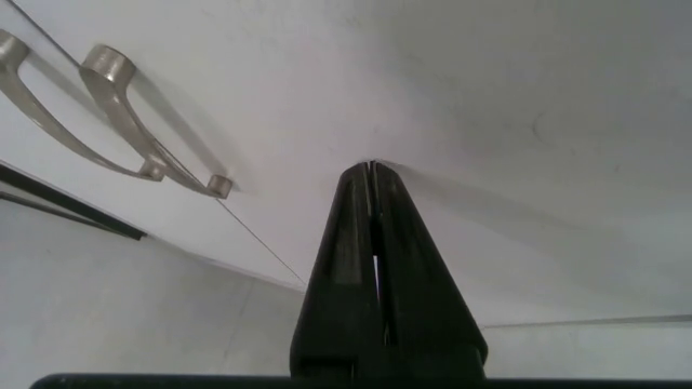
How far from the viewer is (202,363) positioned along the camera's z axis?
0.789 m

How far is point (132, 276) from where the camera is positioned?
0.857m

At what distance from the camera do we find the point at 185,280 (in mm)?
846
